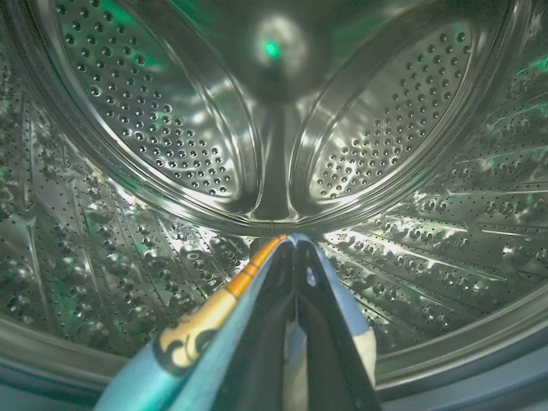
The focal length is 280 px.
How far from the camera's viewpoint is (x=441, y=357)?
0.18m

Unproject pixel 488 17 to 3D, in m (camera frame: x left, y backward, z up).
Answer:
(-0.224, -0.263, 0.197)

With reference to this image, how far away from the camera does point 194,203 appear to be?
0.41 m

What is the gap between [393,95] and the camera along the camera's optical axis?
0.33 m

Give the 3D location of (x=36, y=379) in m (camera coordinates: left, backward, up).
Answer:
(0.112, -0.140, -0.082)

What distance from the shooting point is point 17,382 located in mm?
135

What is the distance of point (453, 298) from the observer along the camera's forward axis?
26.4 cm

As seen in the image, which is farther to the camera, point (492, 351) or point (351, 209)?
point (351, 209)

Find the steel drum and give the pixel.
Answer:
[166,142]

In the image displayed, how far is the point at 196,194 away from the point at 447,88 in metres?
0.36

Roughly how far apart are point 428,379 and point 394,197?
262mm

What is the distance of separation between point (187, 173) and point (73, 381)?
11.13 inches

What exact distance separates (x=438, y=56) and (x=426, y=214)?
19.0 cm

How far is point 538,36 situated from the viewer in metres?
0.24

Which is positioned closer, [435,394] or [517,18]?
[435,394]

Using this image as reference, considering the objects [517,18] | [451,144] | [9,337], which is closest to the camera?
[9,337]

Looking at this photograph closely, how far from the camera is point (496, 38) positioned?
27.2 cm

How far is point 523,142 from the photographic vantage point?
25.9 cm
